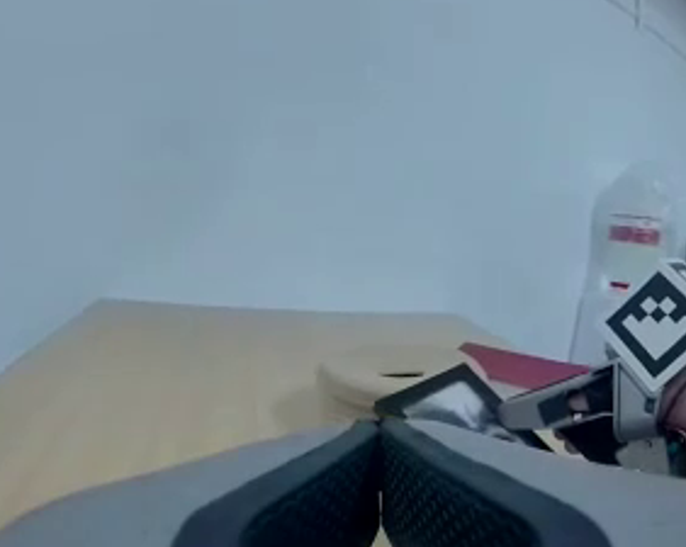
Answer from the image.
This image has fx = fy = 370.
The point at (351, 302) and the point at (98, 198): which is further from the camera? The point at (351, 302)
The point at (426, 66) and the point at (550, 229): which is further from the camera? The point at (550, 229)
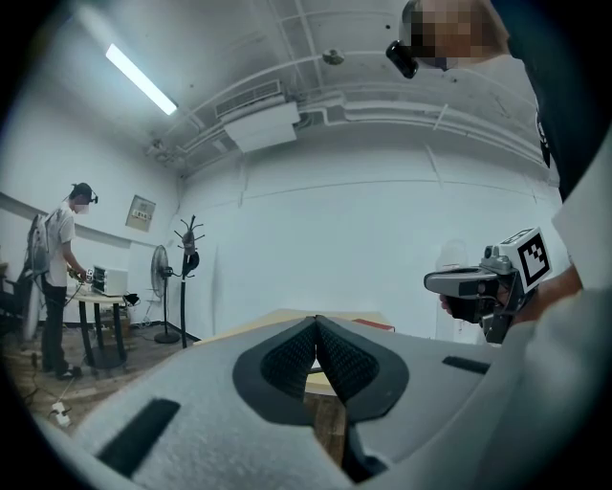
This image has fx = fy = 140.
The point at (382, 306) and the point at (229, 193): which is further from the camera? The point at (229, 193)
The point at (274, 294) and the point at (400, 300): which is further from the camera? The point at (274, 294)
